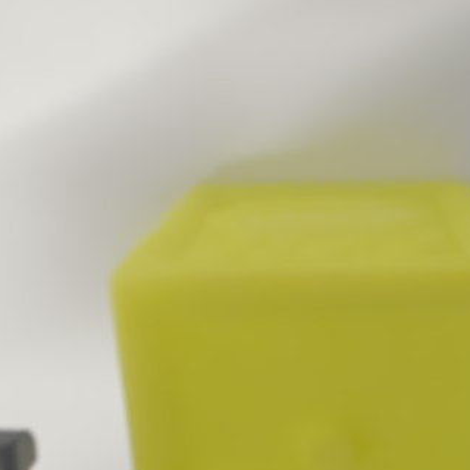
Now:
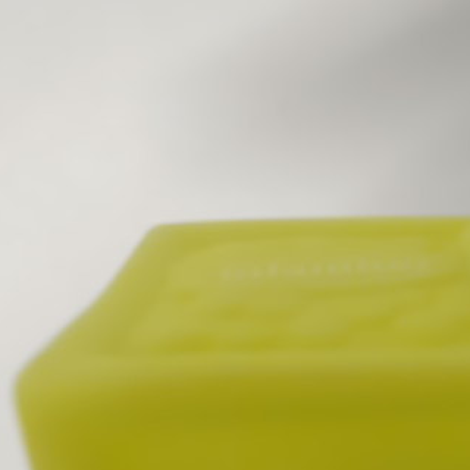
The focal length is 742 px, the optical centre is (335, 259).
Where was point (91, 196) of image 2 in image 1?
out of view
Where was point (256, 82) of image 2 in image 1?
[166, 126]
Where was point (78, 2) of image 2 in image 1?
out of view
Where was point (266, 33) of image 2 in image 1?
[183, 28]
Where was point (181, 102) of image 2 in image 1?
[19, 163]
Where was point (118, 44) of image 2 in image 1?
out of view
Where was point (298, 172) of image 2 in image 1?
hidden
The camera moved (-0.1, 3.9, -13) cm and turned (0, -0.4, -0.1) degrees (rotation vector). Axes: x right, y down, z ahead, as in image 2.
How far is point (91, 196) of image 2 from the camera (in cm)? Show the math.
Match in image 1: out of view, so can't triangulate
Depth ≈ 27.7 cm
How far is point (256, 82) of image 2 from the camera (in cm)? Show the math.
Match in image 1: (166, 126)
Lens distortion: small
With the camera's turn undone = (166, 126) rotated by (0, 0.4, 0.1) degrees = (172, 126)
Shift in x = 172 - 256 = -84 px
Pixels from centre = 172 - 335 = -163 px
Depth = (focal length * move right - pixels from centre * move ahead) / shift = (742 * (-0.1) - (-163) * (-13)) / (-84) = (-74.2 - 2119) / (-84) = -2193.2 / (-84) = 26.1 cm
